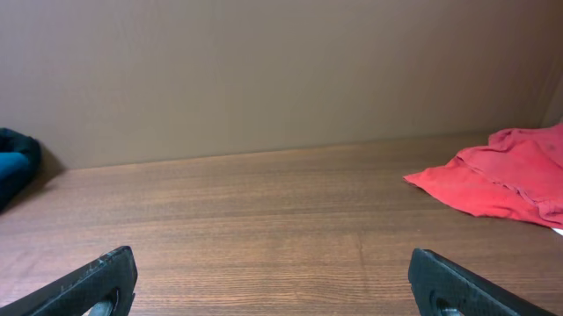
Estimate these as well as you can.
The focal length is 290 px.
<question>Tell me how far into the scene the point at <548, 152> sits, measured from the camera.
A: 9.9 cm
B: 45.4 cm
C: 21.2 cm</question>
<answer>B: 45.4 cm</answer>
<question>What distance separates the brown wall located at <281, 79> from the camera?
A: 55.9 cm
B: 33.4 cm</question>
<answer>A: 55.9 cm</answer>
<question>What margin of depth does the point at <85, 171> have over the red T-shirt located at <505, 175>?
A: 23.6 cm
B: 14.2 cm</question>
<answer>A: 23.6 cm</answer>
<question>How far is it from the brown wall located at <281, 79> over to the red T-shirt located at <505, 175>?
A: 57.4 cm
B: 40.3 cm
C: 81.8 cm
D: 28.3 cm</question>
<answer>B: 40.3 cm</answer>
<question>depth from camera for the point at <48, 58>
A: 55.9 cm
B: 32.4 cm</question>
<answer>A: 55.9 cm</answer>
<question>Does the point at <510, 104> lie farther from the camera than the point at <141, 223>?
A: Yes
B: No</question>
<answer>A: Yes</answer>
<question>how much farther is the point at <488, 113> compared to the point at <442, 17>
A: 3.7 cm
B: 8.0 cm</question>
<answer>B: 8.0 cm</answer>
